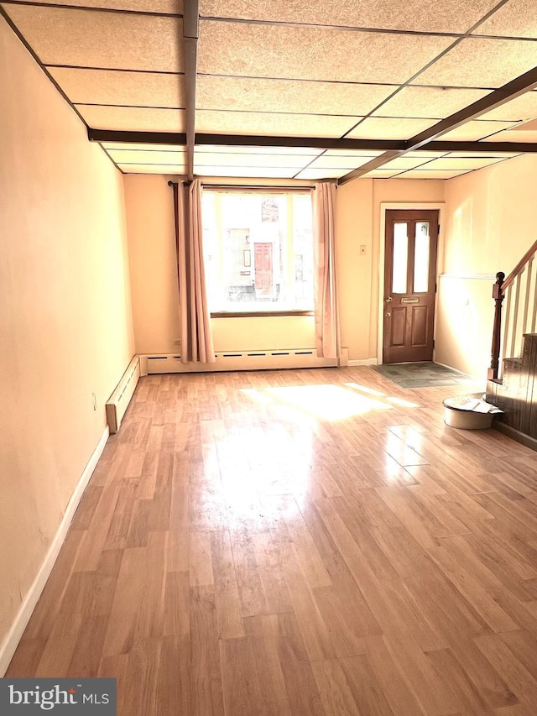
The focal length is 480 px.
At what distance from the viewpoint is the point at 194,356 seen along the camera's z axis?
6.58 metres

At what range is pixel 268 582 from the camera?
233cm

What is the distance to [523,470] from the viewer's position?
3.55m

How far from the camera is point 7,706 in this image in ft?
5.44

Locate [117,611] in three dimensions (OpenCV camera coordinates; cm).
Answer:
(-67, 113, 215)

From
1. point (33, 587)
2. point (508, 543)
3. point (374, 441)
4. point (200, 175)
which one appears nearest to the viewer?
point (33, 587)

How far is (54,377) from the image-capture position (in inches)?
107

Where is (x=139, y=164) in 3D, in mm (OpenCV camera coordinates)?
(-1487, -2227, 5559)

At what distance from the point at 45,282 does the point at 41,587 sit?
1547 mm

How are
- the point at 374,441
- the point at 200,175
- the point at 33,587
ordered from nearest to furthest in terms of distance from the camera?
1. the point at 33,587
2. the point at 374,441
3. the point at 200,175

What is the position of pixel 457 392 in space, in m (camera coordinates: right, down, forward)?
(2.23, 0.41, 5.68)

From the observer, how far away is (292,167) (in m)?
5.64

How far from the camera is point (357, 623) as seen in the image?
207 centimetres

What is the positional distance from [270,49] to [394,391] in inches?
162

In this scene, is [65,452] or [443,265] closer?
[65,452]

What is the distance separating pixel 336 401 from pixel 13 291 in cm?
383

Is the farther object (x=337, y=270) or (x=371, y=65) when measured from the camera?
(x=337, y=270)

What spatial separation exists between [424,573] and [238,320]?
4822mm

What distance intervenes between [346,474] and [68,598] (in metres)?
2.00

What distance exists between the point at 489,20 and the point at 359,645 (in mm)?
2852

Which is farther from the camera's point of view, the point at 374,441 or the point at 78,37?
the point at 374,441

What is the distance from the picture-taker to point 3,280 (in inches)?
80.4

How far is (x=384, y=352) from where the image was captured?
7.17 m
